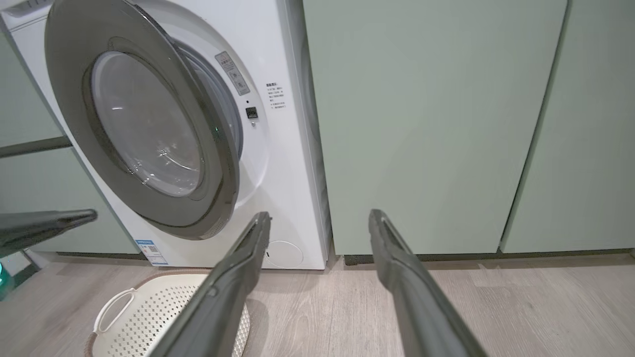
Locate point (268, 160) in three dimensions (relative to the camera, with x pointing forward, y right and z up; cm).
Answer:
(53.5, -10.9, 4.4)

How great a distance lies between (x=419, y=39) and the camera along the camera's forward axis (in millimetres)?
396

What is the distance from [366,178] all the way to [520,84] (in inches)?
12.79

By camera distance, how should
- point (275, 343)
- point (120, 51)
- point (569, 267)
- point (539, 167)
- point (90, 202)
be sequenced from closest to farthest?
point (120, 51), point (539, 167), point (275, 343), point (569, 267), point (90, 202)

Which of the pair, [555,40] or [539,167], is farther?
[539,167]

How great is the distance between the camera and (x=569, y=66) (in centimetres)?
38.7

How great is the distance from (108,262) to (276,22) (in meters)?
1.083

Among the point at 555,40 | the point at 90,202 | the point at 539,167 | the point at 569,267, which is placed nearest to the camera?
the point at 555,40

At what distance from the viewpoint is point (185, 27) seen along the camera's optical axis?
0.433m

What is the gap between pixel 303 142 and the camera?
0.507m

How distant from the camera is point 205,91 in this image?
0.373 meters

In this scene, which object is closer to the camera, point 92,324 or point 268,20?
point 268,20

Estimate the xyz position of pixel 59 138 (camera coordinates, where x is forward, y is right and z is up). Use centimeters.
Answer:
(59.0, -67.1, 11.0)

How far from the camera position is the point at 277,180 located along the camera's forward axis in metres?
0.558

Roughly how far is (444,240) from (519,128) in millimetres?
300

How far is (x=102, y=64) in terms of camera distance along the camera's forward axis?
0.469 metres

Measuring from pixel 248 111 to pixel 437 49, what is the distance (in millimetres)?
369

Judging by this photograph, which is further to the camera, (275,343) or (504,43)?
(275,343)

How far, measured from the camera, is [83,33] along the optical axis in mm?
425

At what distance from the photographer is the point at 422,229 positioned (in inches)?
23.06

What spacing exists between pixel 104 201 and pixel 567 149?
1.149 m

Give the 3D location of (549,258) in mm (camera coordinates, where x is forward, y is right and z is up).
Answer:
(649, 652, -218)

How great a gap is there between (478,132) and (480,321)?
1.396ft
